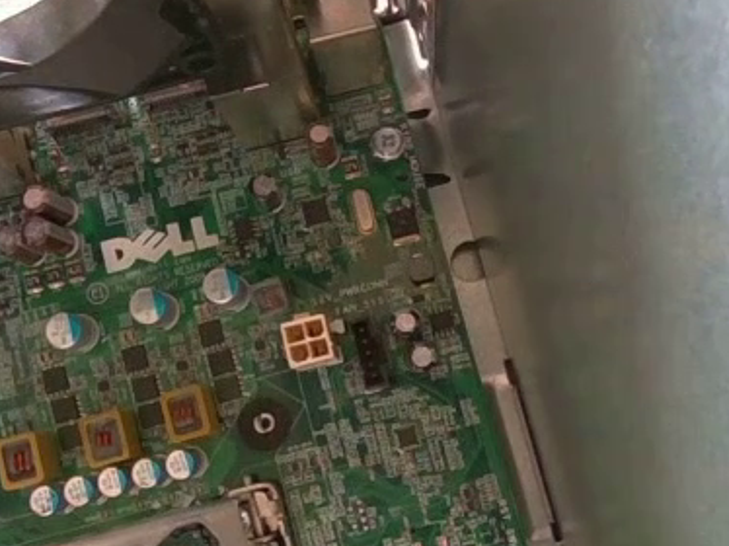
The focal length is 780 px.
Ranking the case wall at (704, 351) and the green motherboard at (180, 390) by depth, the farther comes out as the green motherboard.
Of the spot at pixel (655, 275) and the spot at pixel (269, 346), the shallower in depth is the spot at pixel (655, 275).
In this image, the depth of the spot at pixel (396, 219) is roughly 18.0 cm.
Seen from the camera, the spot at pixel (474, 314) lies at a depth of 18.4 cm.
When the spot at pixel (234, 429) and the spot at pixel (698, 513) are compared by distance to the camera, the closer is the spot at pixel (698, 513).
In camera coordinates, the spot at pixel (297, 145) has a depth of 18.7 cm.
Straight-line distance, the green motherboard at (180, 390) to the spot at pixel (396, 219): 6.1 cm.
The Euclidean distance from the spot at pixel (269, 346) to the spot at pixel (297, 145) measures 4.8 cm.
